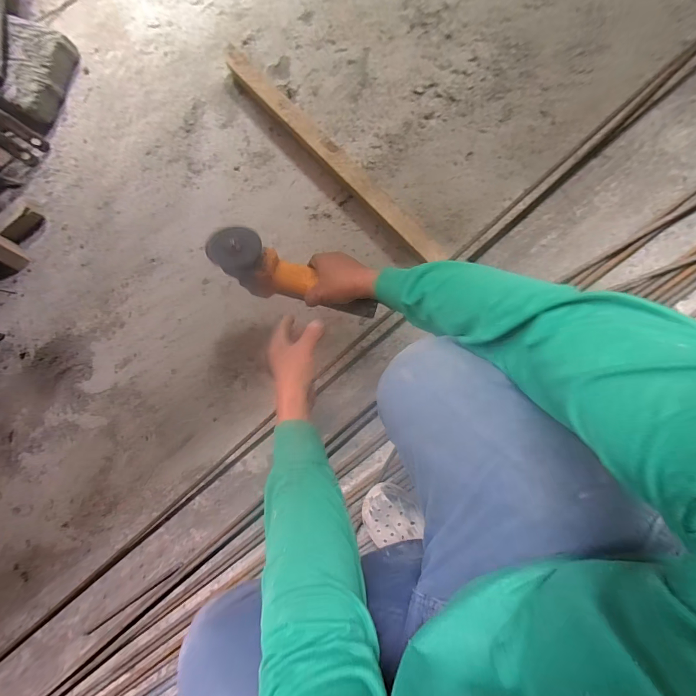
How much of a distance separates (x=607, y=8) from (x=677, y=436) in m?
0.894

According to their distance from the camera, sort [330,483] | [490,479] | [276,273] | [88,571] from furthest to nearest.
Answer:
[88,571], [276,273], [330,483], [490,479]

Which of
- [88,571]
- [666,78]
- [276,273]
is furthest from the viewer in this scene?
[88,571]

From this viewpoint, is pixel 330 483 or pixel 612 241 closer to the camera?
pixel 330 483

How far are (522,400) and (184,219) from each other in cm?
75.9

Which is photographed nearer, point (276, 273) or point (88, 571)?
point (276, 273)

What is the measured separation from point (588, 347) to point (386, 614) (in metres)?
0.339

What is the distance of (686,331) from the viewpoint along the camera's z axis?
223 millimetres

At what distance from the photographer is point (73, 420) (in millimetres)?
759

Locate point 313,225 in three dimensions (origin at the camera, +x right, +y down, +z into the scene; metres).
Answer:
(-0.074, -0.258, 0.711)

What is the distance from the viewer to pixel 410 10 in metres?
0.710

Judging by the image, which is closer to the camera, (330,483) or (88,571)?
(330,483)

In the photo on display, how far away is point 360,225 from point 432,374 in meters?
0.456

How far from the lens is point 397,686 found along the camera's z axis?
239mm

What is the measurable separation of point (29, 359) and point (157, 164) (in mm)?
545

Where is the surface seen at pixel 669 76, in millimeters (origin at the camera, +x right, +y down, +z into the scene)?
(571, -482, 623)

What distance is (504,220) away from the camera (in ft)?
2.157

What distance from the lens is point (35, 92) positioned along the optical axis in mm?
755

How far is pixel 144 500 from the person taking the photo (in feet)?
2.356

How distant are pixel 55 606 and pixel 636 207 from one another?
4.833ft

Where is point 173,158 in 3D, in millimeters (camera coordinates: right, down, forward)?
(-393, -424, 753)

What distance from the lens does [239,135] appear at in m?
0.738

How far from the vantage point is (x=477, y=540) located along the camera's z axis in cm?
33.8
